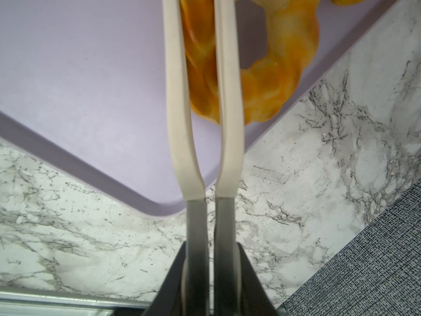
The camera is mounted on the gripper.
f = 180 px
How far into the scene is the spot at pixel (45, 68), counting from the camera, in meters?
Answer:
approx. 0.113 meters
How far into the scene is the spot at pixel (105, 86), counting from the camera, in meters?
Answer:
approx. 0.126 meters
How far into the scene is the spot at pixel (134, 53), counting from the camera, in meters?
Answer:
approx. 0.121 meters
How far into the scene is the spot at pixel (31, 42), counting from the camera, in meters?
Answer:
approx. 0.106 meters
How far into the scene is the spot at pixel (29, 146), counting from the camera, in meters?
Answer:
approx. 0.124 meters
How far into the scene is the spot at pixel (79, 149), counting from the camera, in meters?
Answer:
approx. 0.141 meters
